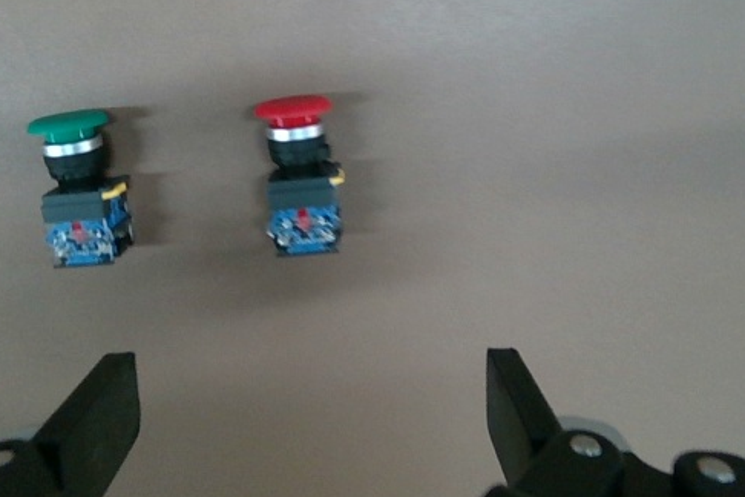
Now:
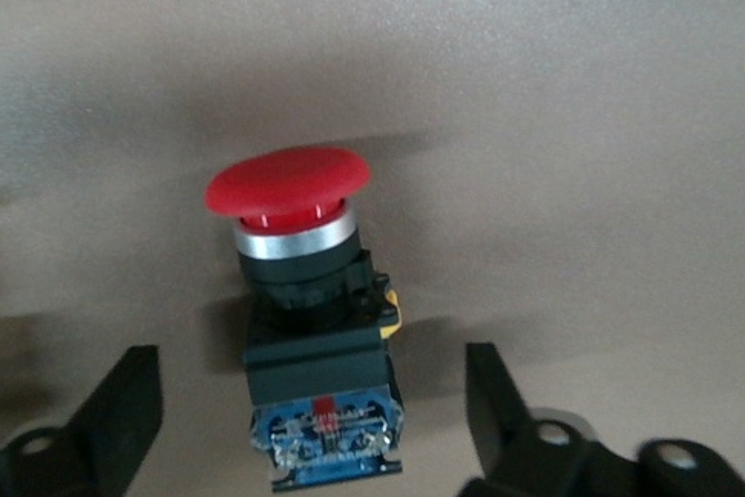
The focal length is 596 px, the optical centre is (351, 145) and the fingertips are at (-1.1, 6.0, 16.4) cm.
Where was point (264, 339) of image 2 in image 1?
[276, 179]
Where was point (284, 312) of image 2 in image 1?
[285, 167]
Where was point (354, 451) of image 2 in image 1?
[315, 238]
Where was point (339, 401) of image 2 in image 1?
[309, 212]
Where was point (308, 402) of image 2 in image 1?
[295, 211]
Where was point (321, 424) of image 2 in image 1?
[300, 223]
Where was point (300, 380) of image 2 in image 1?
[291, 200]
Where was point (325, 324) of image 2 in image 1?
[305, 174]
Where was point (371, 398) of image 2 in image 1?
[325, 212]
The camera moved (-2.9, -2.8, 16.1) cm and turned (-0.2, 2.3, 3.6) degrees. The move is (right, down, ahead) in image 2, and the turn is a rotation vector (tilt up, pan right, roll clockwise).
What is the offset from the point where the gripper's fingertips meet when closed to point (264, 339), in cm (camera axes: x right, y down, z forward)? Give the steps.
In image 1: (276, 179)
Lens distortion: small
Corrected for the turn = (276, 179) rotated by (0.2, -2.3, -3.6) degrees = (254, 183)
Parallax in y = 183 − 339 = -156 px
Pixels from centre = 183 − 145 = 38 px
Depth = (focal length × move down − pixels from centre × move ahead) ÷ parallax = (596 × (-2.8) − 38 × 16.1) ÷ (-156) = (-1668.8 − 611.8) ÷ (-156) = -2280.6 ÷ (-156) = 14.6 cm
Right of the camera = (x − centre x) × depth ÷ focal length = (264 − 351) × 14.6 ÷ 596 = -2.1 cm
Down from the camera = (y − centre y) × depth ÷ focal length = (339 − 145) × 14.6 ÷ 596 = 4.8 cm
Offset = (right, down, depth) − fingertips = (-2.1, 4.8, 14.6) − (-1.1, 6.0, 16.4) = (-1.0, -1.2, -1.8) cm
Would the fingertips close on that exact spot? maybe
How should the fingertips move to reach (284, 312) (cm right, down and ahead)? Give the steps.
In image 1: (285, 167)
Lens distortion: small
Corrected for the turn = (285, 167) rotated by (0.2, -2.3, -3.6) degrees = (262, 170)
Parallax in y = 170 − 312 = -142 px
Pixels from centre = 170 − 145 = 25 px
Depth = (focal length × move down − pixels from centre × move ahead) ÷ parallax = (596 × (-2.8) − 25 × 16.1) ÷ (-142) = (-1668.8 − 402.5) ÷ (-142) = -2071.3 ÷ (-142) = 14.6 cm
Right of the camera = (x − centre x) × depth ÷ focal length = (284 − 351) × 14.6 ÷ 596 = -1.6 cm
Down from the camera = (y − centre y) × depth ÷ focal length = (312 − 145) × 14.6 ÷ 596 = 4.1 cm
Offset = (right, down, depth) − fingertips = (-1.6, 4.1, 14.6) − (-1.1, 6.0, 16.4) = (-0.5, -1.9, -1.8) cm
Would the fingertips close on that exact spot? no
